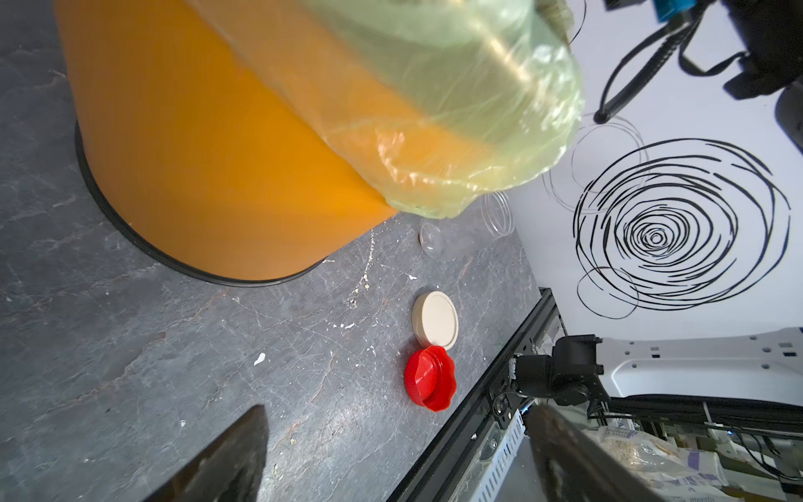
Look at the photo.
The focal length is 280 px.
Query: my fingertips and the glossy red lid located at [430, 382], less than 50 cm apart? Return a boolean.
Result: True
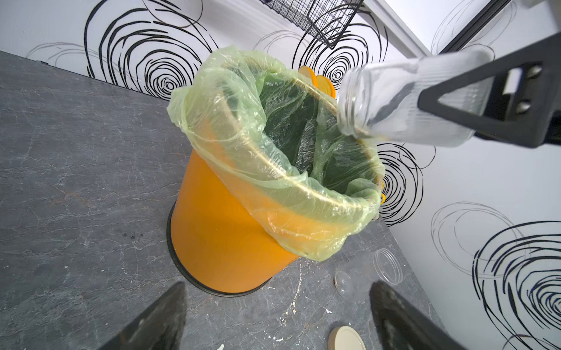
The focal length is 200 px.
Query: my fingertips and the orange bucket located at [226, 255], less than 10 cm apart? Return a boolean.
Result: False
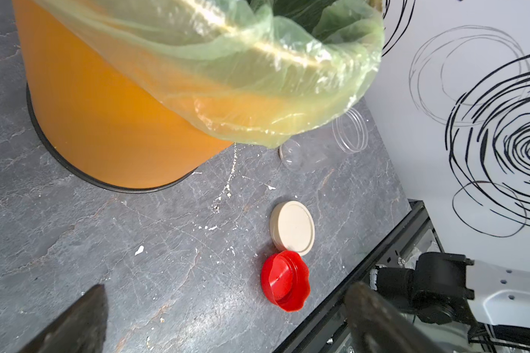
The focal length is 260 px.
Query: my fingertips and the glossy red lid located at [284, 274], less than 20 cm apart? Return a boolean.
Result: False
